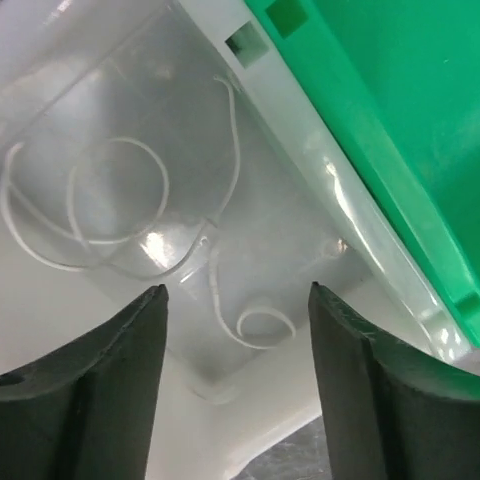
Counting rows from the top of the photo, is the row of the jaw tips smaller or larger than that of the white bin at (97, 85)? larger
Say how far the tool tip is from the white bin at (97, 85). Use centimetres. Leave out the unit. 9.3
